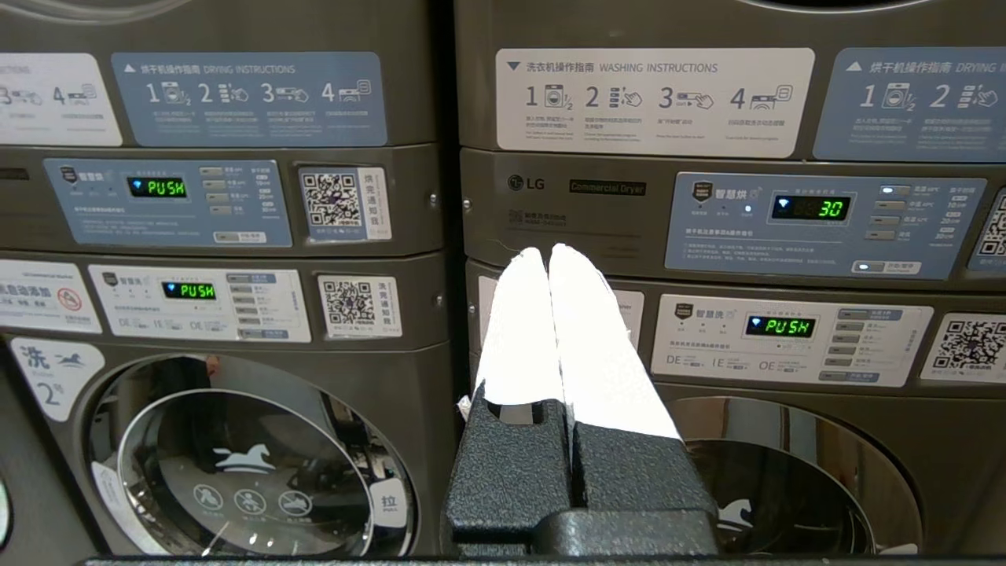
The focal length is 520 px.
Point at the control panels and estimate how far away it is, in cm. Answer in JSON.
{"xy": [825, 224], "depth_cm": 50.9}
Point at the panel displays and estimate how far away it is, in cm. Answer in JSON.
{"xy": [157, 186], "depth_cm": 59.0}
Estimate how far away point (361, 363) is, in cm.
69.3
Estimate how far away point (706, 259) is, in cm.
53.8
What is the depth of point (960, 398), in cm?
58.7
